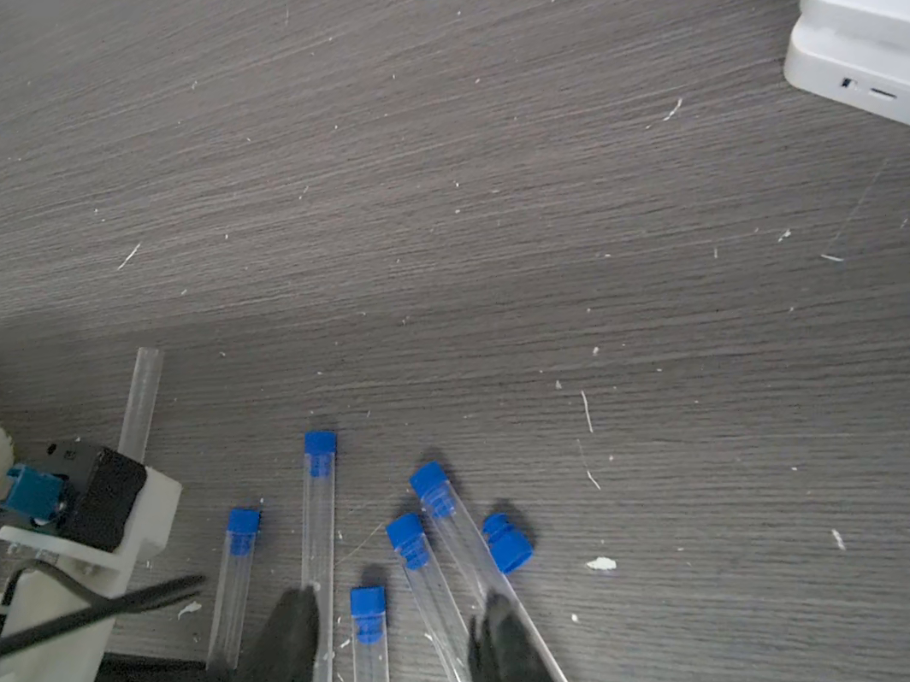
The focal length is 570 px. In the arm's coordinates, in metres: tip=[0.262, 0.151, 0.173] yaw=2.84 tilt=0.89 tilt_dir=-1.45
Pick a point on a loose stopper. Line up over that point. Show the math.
Loose stopper: pixel (507, 541)
Spot straight below the gripper: (594, 551)
Error right in the image ≈ -0.032 m
Error up in the image ≈ 0.003 m
Image right, in the arm's axes = (cos(yaw), sin(yaw)) = (cos(2.84), sin(2.84)) = (-0.955, 0.297)
Image up, in the arm's axes = (-sin(yaw), cos(yaw)) = (-0.297, -0.955)
Move = error right × image right + error up × image up = -0.032 × (-0.955, 0.297) + 0.003 × (-0.297, -0.955) = (0.030, -0.012) m
Target = tip + move = (0.262, 0.151) + (0.030, -0.012) = (0.292, 0.139) m
Distance to move = √(0.030² + (-0.012)²) = 0.032 m
Lined up to begin with (within 0.02 m)? 0.032 ≥ 0.02, so no
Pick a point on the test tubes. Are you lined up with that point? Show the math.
Test tubes: pixel (319, 537)
Spot straight below the gripper: (594, 551)
Error right in the image ≈ -0.130 m
Error up in the image ≈ 0.000 m
Image right, in the arm's axes = (cos(yaw), sin(yaw)) = (cos(2.84), sin(2.84)) = (-0.955, 0.297)
Image up, in the arm's axes = (-sin(yaw), cos(yaw)) = (-0.297, -0.955)
Move = error right × image right + error up × image up = -0.130 × (-0.955, 0.297) + 0.000 × (-0.297, -0.955) = (0.124, -0.039) m
Target = tip + move = (0.262, 0.151) + (0.124, -0.039) = (0.386, 0.112) m
Distance to move = √(0.124² + (-0.039)²) = 0.130 m
Lined up (within 0.02 m)? 0.130 ≥ 0.02, so no
